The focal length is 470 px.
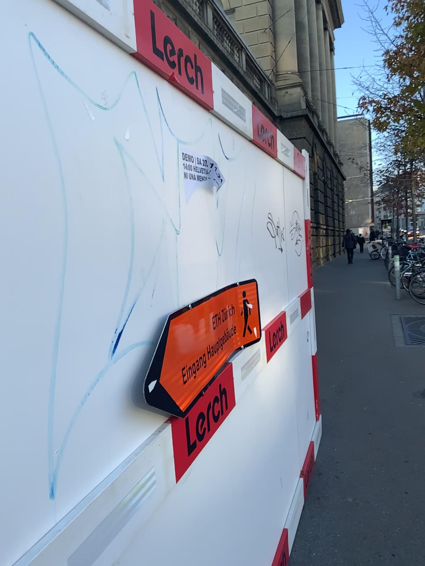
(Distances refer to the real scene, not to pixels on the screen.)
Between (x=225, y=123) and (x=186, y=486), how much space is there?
1.16m

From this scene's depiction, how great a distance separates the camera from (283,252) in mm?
2541

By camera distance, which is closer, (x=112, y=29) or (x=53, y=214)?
(x=53, y=214)

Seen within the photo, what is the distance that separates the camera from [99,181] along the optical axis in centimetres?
88

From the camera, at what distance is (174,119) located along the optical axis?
123 cm

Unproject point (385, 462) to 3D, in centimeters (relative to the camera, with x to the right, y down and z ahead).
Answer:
(114, 121, 309)

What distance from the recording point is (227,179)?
164 centimetres

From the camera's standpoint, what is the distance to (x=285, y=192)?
8.59 feet

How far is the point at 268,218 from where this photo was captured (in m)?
2.18

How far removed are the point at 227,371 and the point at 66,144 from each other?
37.5 inches

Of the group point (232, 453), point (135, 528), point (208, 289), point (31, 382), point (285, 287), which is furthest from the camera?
point (285, 287)

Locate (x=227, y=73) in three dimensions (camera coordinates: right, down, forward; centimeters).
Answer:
(6, -76, 177)

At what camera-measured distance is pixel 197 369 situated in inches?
49.7

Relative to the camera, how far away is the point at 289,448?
2473mm

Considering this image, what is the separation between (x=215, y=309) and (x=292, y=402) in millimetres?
1362

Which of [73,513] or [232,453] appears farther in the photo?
[232,453]

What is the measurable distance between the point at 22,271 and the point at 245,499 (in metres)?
1.34

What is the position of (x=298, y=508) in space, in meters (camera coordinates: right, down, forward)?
(0.48, 1.27, 2.58)

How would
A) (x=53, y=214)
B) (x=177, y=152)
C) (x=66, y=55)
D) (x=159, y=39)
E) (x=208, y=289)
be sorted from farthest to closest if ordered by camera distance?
(x=208, y=289) → (x=177, y=152) → (x=159, y=39) → (x=66, y=55) → (x=53, y=214)

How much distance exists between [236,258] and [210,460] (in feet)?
2.29

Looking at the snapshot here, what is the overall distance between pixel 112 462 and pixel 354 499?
2245 mm

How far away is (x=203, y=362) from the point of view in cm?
132

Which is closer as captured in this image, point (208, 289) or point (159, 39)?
point (159, 39)
